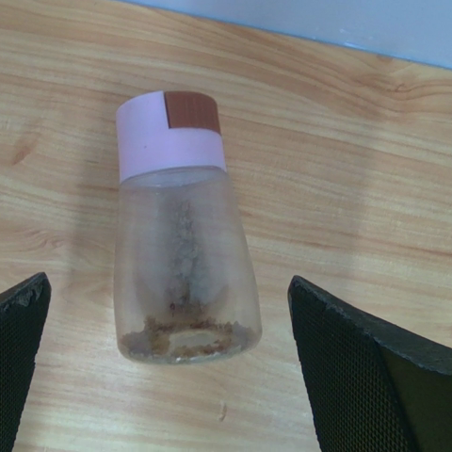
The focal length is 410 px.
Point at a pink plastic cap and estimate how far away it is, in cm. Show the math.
Location: (169, 127)
Edge pixels: (118, 139), (219, 127)
Size in pixels = sqrt((219 - 118)**2 + (139 - 127)**2) = 102 px
Actual size ~ 4.3 cm
Depth = focal length * actual size / size in pixels = 410 * 4.3 / 102 = 17.3 cm
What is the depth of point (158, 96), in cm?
16.3
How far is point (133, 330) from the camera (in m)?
0.160
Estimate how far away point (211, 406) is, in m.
0.214
